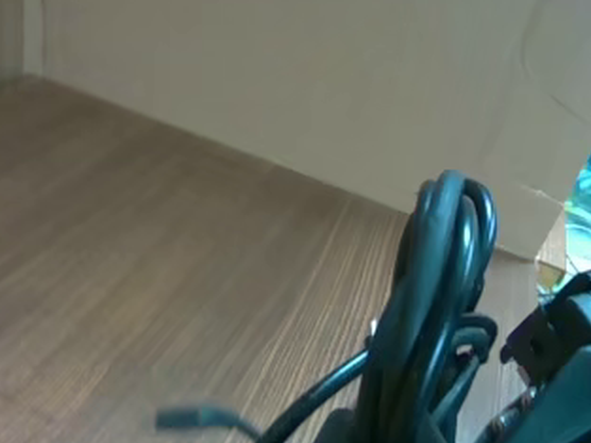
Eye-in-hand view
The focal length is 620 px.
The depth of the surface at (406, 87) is 78.1 cm.
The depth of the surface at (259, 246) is 73.8 cm.
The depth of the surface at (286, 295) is 68.1 cm.
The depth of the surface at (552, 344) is 19.7 cm.
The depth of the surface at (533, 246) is 83.3 cm.
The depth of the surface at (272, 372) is 58.9 cm.
